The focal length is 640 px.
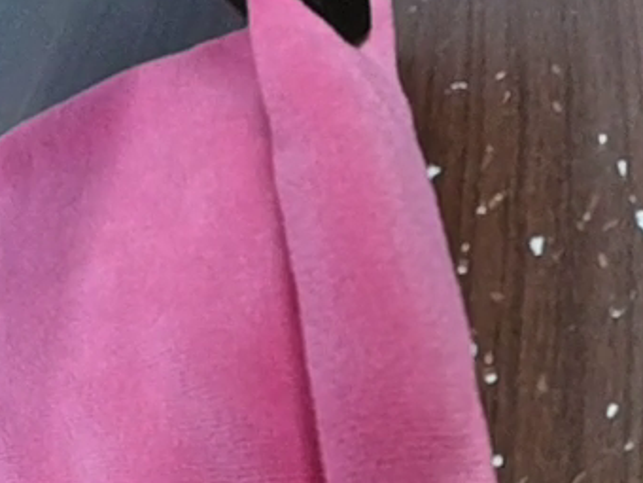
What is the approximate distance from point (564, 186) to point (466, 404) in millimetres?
53

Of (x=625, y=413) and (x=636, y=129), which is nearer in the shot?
(x=625, y=413)

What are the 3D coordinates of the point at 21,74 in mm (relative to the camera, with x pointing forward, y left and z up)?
(248, 129, 72)

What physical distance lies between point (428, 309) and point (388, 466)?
2.4cm

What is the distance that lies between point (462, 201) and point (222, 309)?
0.176 feet

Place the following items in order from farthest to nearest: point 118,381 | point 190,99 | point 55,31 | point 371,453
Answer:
point 55,31
point 190,99
point 118,381
point 371,453

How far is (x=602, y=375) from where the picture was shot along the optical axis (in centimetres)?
9.8

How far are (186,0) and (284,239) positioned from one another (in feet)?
0.400

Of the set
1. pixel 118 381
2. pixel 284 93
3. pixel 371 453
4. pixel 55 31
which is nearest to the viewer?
pixel 371 453

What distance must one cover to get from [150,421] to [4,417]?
0.171 feet

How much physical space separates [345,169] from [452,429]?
4.3cm

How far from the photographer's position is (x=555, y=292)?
0.108 meters

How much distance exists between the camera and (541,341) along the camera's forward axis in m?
0.106

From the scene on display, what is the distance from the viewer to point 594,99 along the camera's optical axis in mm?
122

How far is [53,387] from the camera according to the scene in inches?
5.75

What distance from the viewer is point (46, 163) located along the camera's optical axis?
0.182m

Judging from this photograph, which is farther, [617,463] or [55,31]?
[55,31]

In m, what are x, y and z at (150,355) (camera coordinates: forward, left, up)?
(0.136, 0.038, -0.024)

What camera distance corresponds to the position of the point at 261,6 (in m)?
0.115

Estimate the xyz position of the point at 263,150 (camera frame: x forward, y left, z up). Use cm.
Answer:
(14.3, 1.3, 2.0)

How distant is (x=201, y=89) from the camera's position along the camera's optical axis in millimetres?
162

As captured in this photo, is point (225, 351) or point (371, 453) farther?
point (225, 351)

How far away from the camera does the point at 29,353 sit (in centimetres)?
15.5
